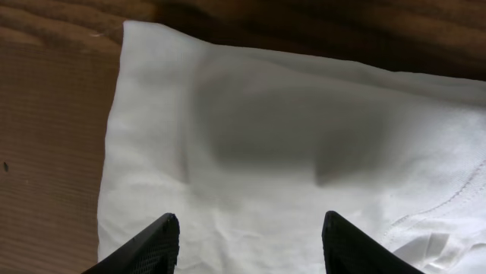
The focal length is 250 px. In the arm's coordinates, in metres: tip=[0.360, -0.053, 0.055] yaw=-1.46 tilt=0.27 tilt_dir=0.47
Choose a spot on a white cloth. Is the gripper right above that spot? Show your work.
White cloth: at (262, 138)
Spot straight below the gripper: (251, 179)
Gap right in the picture ≈ 0.006 m
Gap up in the picture ≈ 0.025 m
Picture right, in the arm's axes = (cos(yaw), sin(yaw)) = (cos(-1.46), sin(-1.46)) = (0.111, -0.994)
Picture up, in the arm's axes = (-sin(yaw), cos(yaw)) = (0.994, 0.111)
Move = gap right × picture right + gap up × picture up = 0.006 × (0.111, -0.994) + 0.025 × (0.994, 0.111) = (0.026, -0.003) m
New position = tip + move = (0.360, -0.053) + (0.026, -0.003) = (0.386, -0.056) m
Length of the move = √(0.026² + (-0.003)²) = 0.026 m
Lined up (within 0.02 m)? 0.026 ≥ 0.02, so no
